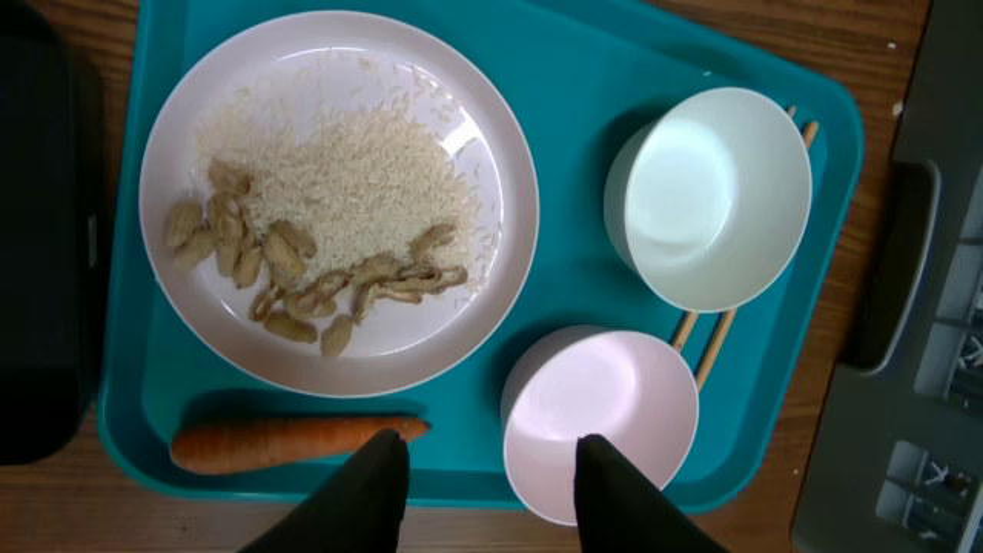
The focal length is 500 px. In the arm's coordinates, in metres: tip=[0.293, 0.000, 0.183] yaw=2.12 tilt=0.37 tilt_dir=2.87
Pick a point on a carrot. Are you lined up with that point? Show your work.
Carrot: pixel (234, 446)
Spot straight below the gripper: (399, 276)
Error right in the image ≈ -0.085 m
Error up in the image ≈ -0.082 m
Image right, in the arm's axes = (cos(yaw), sin(yaw)) = (cos(2.12), sin(2.12)) = (-0.522, 0.853)
Image up, in the arm's axes = (-sin(yaw), cos(yaw)) = (-0.853, -0.522)
Move = error right × image right + error up × image up = -0.085 × (-0.522, 0.853) + (-0.082) × (-0.853, -0.522) = (0.114, -0.030) m
New position = tip + move = (0.293, 0.000) + (0.114, -0.030) = (0.407, -0.030) m
Distance to move = √(0.114² + (-0.030)²) = 0.118 m
Lined up (within 0.02 m)? 0.118 ≥ 0.02, so no
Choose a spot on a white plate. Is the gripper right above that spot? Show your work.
White plate: pixel (343, 59)
Spot straight below the gripper: (399, 276)
Error right in the image ≈ -0.022 m
Error up in the image ≈ 0.105 m
Image right, in the arm's axes = (cos(yaw), sin(yaw)) = (cos(2.12), sin(2.12)) = (-0.522, 0.853)
Image up, in the arm's axes = (-sin(yaw), cos(yaw)) = (-0.853, -0.522)
Move = error right × image right + error up × image up = -0.022 × (-0.522, 0.853) + 0.105 × (-0.853, -0.522) = (-0.078, -0.074) m
New position = tip + move = (0.293, 0.000) + (-0.078, -0.074) = (0.215, -0.074) m
Distance to move = √((-0.078)² + (-0.074)²) = 0.108 m
Lined up (within 0.02 m)? 0.108 ≥ 0.02, so no
